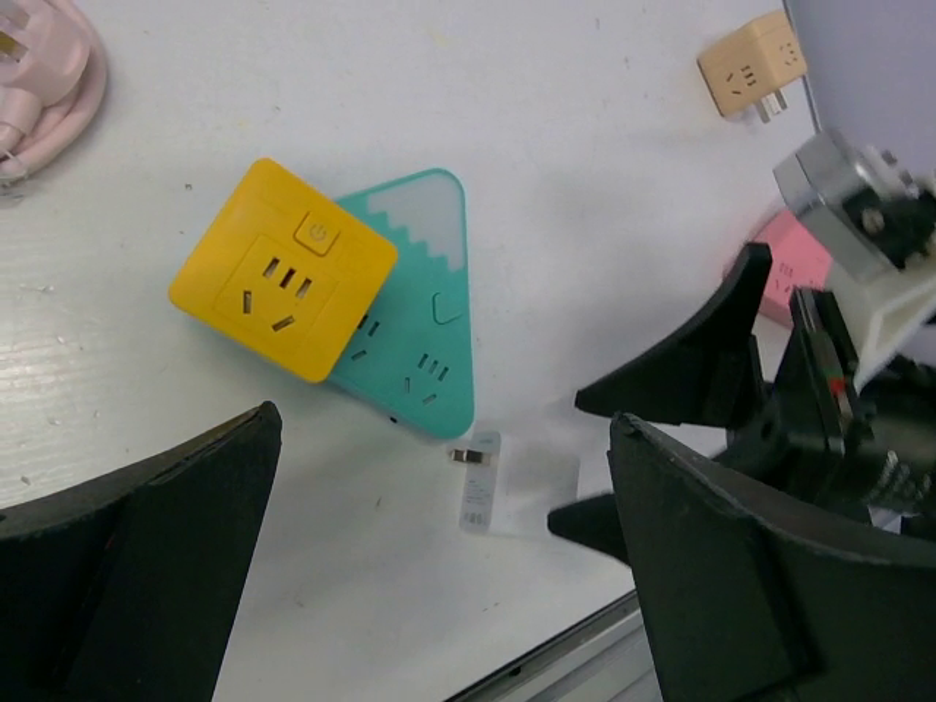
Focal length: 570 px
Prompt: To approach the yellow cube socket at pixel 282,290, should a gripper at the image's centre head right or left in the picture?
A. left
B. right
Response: A

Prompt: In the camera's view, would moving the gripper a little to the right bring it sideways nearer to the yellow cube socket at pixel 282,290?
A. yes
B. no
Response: B

